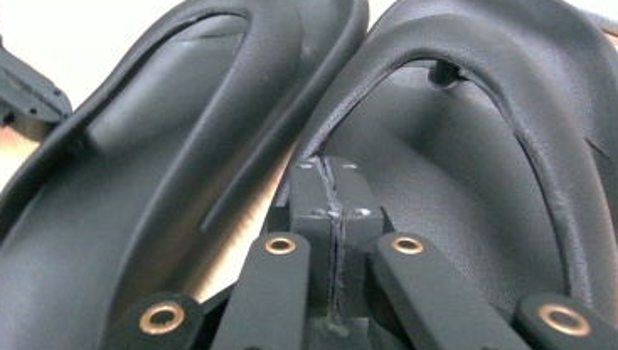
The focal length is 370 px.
[request] Measure how far pixel (32, 100) and pixel (406, 174) are from each other. Give it in mm. Just the number.
[reply] 168
[request] Pixel (531, 127) is how far from pixel (83, 27) (mm)? Just the number.
[reply] 299
[request] Next, the distance between pixel (31, 313) and pixel (366, 254). Give it in mm. Just the number.
[reply] 160
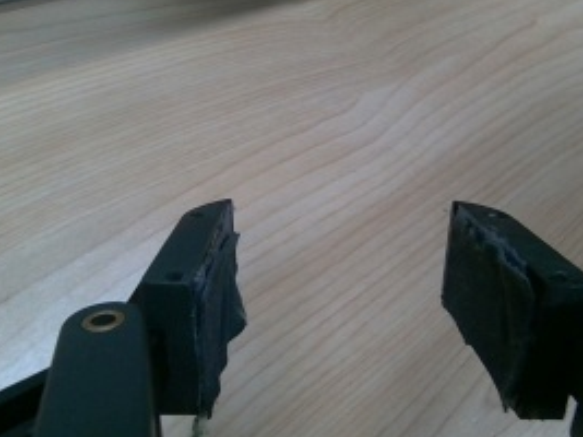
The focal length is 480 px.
[request] Measure how far pixel (7, 237) and pixel (328, 407) are from each other. Give it in mm. Just the number.
[reply] 115
[request] Pixel (191, 97) is how far from pixel (409, 348) (mm)? Just the number.
[reply] 130
[request] Next, the distance between pixel (352, 328) and pixel (230, 151). Give it in mm. Just the number.
[reply] 82
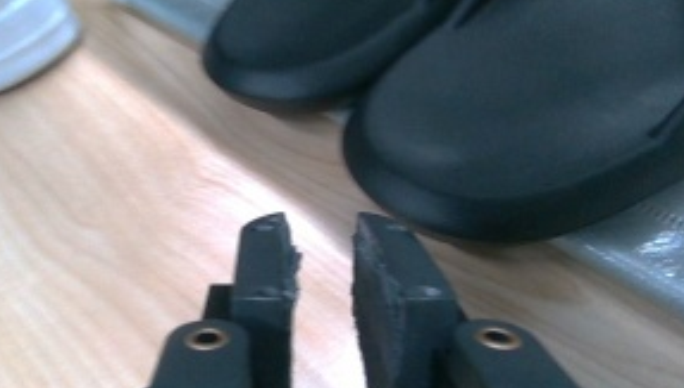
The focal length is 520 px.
[request] Measure how far pixel (168, 58) and pixel (411, 184) are from each other. Give it in mm. Just the number.
[reply] 177
[request] Pixel (139, 210) is how far from pixel (1, 298) (mm)? Just the number.
[reply] 65
[request] Next, the distance between pixel (32, 127) and pixel (630, 351). Give it in mm. Just the number.
[reply] 274
